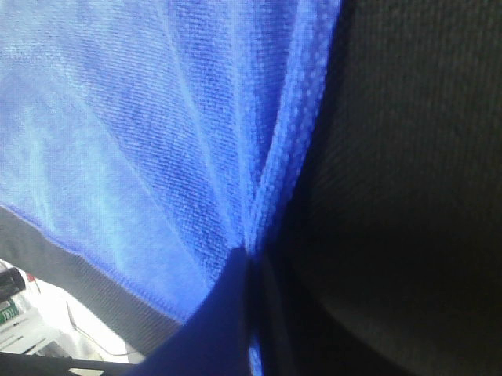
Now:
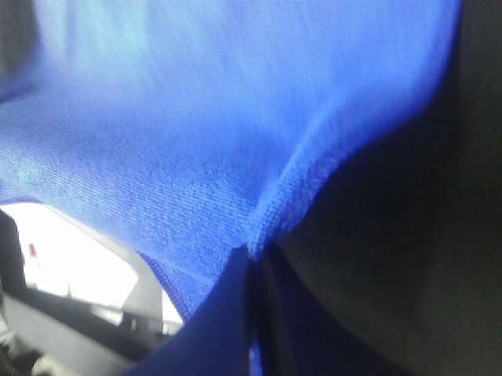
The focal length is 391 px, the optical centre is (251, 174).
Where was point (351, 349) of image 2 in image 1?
on the gripper
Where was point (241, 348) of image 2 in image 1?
on the gripper
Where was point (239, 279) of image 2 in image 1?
on the gripper
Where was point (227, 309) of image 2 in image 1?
on the gripper
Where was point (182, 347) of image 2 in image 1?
on the gripper
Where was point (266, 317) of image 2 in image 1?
on the gripper
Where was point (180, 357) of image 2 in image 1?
on the gripper
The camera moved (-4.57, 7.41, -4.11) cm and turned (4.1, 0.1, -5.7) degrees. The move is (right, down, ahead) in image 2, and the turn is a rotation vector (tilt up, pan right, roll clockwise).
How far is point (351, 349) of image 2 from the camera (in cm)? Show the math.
In image 1: it moves with the camera, so can't triangulate
Estimated depth: about 6.7 cm
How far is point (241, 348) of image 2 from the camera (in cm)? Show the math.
In image 1: it moves with the camera, so can't triangulate
Estimated depth: about 6.8 cm
